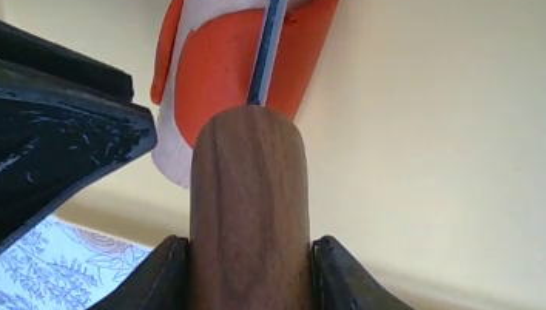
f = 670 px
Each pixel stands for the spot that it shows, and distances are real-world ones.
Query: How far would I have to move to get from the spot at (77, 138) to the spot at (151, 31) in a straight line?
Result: about 8.6 centimetres
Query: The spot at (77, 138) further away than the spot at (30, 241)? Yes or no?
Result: no
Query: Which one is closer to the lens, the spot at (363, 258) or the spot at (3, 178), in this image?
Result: the spot at (3, 178)
